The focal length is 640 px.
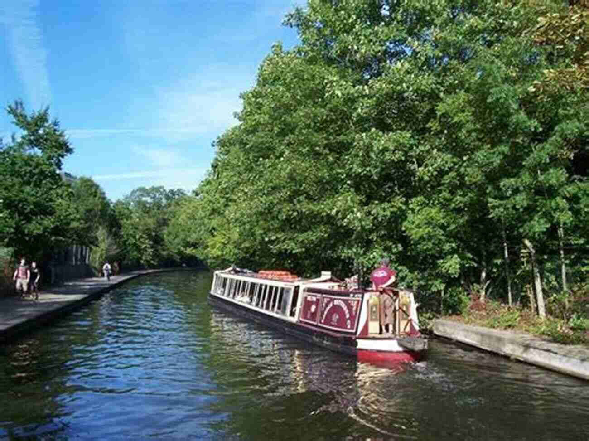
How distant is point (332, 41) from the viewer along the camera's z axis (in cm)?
2441

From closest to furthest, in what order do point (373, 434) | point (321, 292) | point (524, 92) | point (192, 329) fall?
point (373, 434) → point (524, 92) → point (321, 292) → point (192, 329)

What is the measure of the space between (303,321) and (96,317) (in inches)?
420

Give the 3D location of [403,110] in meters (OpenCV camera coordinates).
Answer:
(3.79, -3.82, 22.30)

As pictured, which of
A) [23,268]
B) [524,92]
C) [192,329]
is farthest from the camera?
[23,268]

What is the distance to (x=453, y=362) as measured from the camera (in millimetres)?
15750

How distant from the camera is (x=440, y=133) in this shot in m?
21.4

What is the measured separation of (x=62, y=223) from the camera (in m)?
28.9

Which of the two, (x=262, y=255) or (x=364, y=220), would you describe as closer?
(x=364, y=220)

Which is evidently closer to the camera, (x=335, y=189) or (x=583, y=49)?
(x=583, y=49)

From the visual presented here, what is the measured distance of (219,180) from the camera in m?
43.7

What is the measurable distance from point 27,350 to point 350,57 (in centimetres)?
1423

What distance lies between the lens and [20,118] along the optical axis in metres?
30.0

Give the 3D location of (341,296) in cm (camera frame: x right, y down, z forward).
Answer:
(135, 215, 1823)

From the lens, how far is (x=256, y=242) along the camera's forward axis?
33.9 m

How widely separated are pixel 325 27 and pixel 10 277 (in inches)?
738

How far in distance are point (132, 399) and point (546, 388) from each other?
8200 millimetres

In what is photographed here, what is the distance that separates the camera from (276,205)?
89.0 feet

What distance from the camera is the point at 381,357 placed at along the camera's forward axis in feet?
52.5

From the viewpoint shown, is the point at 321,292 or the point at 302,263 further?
the point at 302,263

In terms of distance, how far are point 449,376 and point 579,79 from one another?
694 centimetres

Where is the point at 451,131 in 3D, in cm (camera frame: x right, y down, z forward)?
(495, -280, 2019)

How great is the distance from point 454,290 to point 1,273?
793 inches
